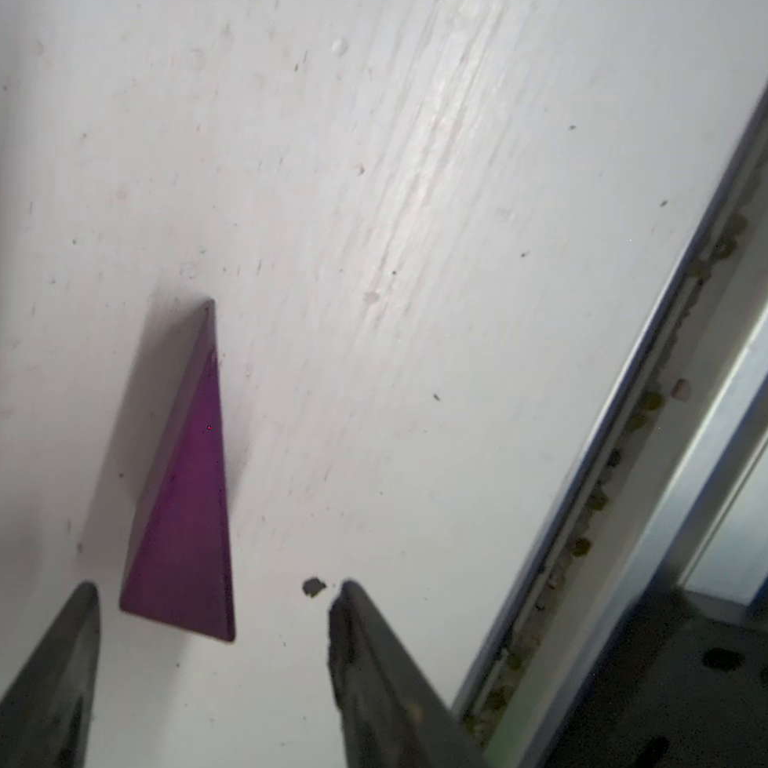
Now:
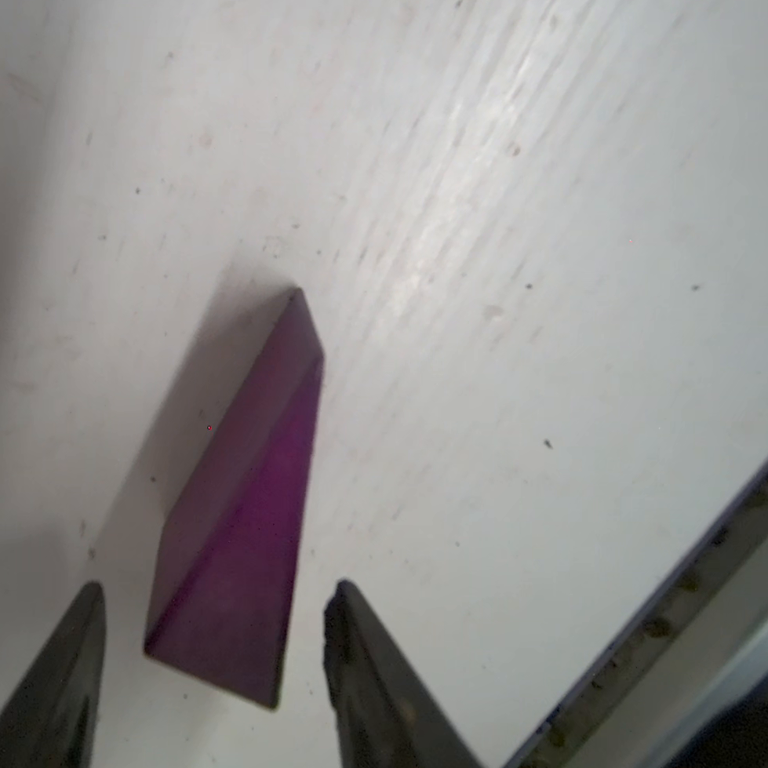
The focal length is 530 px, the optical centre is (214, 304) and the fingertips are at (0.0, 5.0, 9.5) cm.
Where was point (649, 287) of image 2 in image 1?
[489, 259]
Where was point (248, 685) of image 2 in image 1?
[206, 623]
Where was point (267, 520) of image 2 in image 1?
[195, 481]
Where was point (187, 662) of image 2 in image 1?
[154, 611]
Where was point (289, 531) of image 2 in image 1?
[214, 486]
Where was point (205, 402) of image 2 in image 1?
[154, 404]
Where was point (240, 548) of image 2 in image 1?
[179, 507]
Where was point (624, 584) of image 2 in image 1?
[528, 508]
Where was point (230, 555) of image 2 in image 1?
[172, 514]
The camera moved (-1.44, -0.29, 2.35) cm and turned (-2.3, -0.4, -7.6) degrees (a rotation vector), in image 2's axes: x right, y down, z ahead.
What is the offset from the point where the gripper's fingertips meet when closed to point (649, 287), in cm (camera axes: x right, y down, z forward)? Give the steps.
In image 1: (489, 259)
Lens distortion: small
Without the rotation = (489, 259) rotated by (2.3, 0.4, 7.6) degrees = (499, 275)
Shift in x = 499 - 649 = -150 px
Pixels from centre = 499 - 214 = 285 px
Depth = (focal length * move right - pixels from centre * move ahead) / shift = (530 * (-1.44) - 285 * 2.35) / (-150) = (-763.2 - 669.75) / (-150) = -1432.95 / (-150) = 9.6 cm
Right of the camera = (x - centre x) * depth / focal length = (649 - 214) * 9.6 / 530 = 7.9 cm
Down from the camera = (y - centre y) * depth / focal length = (287 - 304) * 9.6 / 530 = -0.3 cm
From the fingertips = (right, down, depth) - fingertips = (7.9, -0.3, 9.6) - (0.0, 5.0, 9.5) = (7.9, -5.3, 0.1) cm
If I closed now, would that point be between the fingertips? no
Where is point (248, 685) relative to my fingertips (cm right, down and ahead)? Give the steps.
In image 1: (206, 623)
Lens distortion: small
Without the rotation = (206, 623) rotated by (2.3, 0.4, 7.6) degrees = (170, 591)
Shift in y = 591 - 685 = -94 px
Pixels from centre = 591 - 304 = 287 px
Depth = (focal length * move down - pixels from centre * move ahead) / shift = (530 * (-0.29) - 287 * 2.35) / (-94) = (-153.7 - 674.45) / (-94) = -828.15 / (-94) = 8.8 cm
Right of the camera ≈ 0.6 cm
Down from the camera ≈ 5.9 cm
From the fingertips = (right, down, depth) - fingertips = (0.6, 5.9, 8.8) - (0.0, 5.0, 9.5) = (0.6, 0.9, -0.7) cm
If I closed now, would that point be between the fingertips? yes
